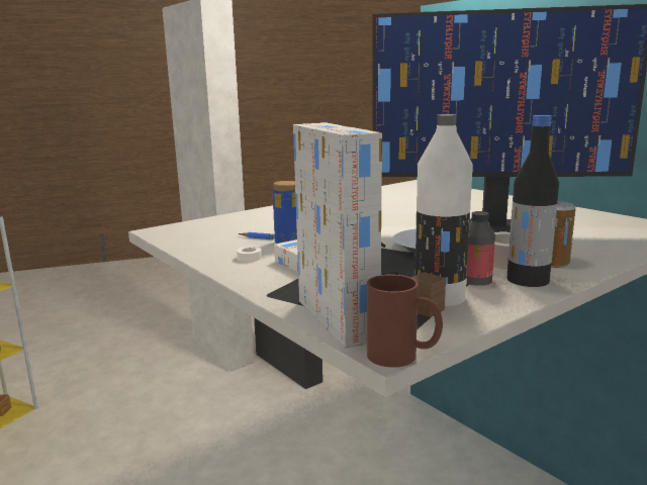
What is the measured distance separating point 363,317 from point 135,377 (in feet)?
6.532

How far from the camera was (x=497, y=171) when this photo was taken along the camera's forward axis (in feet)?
4.422

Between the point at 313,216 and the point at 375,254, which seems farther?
the point at 313,216

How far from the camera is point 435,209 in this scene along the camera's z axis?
35.94 inches

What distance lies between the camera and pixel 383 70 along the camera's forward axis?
4.302 feet

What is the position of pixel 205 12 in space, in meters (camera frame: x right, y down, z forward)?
(-0.442, -0.863, 2.134)

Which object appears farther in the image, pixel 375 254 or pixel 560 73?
pixel 560 73

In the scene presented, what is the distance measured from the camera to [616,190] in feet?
5.002

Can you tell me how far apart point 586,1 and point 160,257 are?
1.268 meters

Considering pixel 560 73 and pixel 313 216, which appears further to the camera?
pixel 560 73

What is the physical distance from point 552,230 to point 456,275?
213 mm

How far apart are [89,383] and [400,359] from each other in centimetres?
210.9

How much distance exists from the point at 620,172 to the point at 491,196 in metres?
0.289

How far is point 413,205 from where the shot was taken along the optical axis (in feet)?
5.514

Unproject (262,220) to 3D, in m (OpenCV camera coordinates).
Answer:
(-0.166, -0.059, 1.544)

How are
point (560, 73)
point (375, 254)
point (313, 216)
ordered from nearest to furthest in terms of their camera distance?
1. point (375, 254)
2. point (313, 216)
3. point (560, 73)

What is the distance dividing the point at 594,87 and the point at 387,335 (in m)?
0.874

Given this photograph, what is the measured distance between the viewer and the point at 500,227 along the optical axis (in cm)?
138.7

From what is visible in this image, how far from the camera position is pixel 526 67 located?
50.24 inches

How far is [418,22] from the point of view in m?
1.274

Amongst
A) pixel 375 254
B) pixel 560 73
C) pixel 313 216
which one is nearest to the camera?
pixel 375 254

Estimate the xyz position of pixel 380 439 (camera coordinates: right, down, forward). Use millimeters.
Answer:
(207, 714, 2067)

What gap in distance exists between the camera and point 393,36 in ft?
4.227
